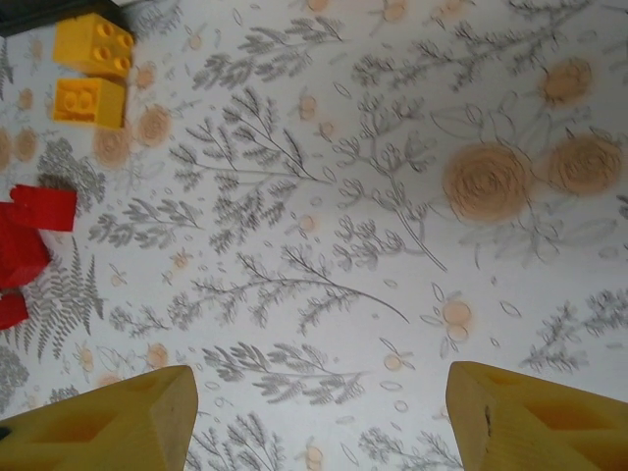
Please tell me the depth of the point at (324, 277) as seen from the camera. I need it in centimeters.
21.7
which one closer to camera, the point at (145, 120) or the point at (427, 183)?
point at (427, 183)
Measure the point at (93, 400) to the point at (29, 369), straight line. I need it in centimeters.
32.9
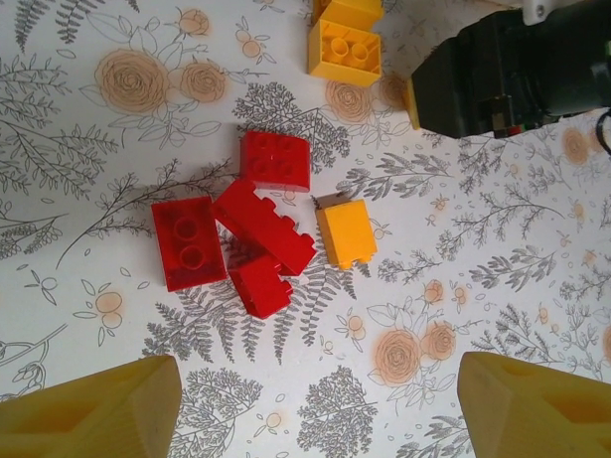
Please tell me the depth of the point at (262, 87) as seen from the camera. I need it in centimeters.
26.2
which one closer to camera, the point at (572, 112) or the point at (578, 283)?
point at (572, 112)
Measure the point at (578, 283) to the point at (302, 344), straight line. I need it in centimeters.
29.0
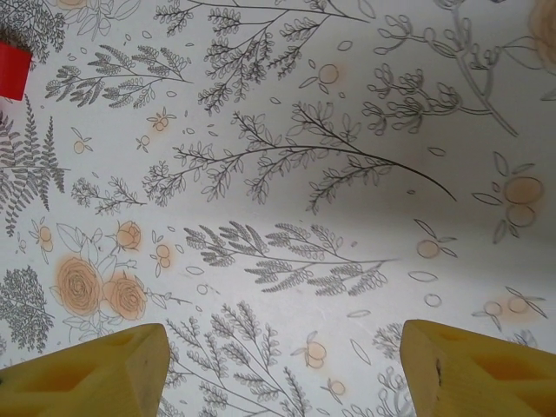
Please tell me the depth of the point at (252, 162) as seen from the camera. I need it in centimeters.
17.1
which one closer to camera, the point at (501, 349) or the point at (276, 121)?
point at (501, 349)
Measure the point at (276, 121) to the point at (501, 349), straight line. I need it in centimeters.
12.8
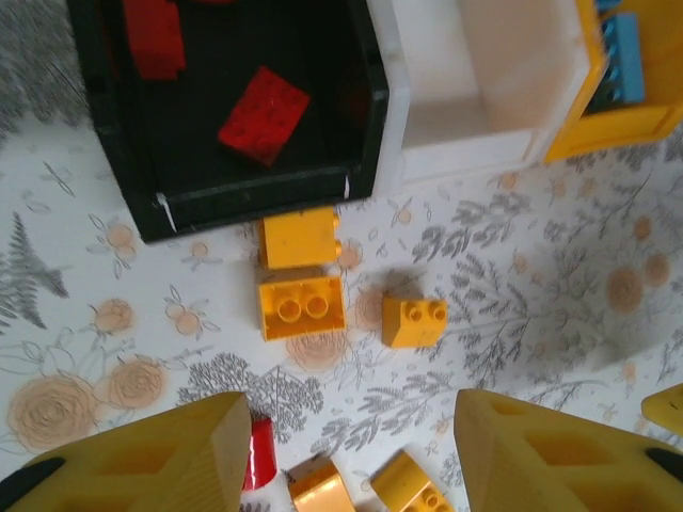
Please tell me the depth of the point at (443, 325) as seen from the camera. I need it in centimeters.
25.7
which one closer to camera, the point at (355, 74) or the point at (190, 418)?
point at (190, 418)
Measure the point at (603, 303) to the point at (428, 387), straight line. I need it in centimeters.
16.8
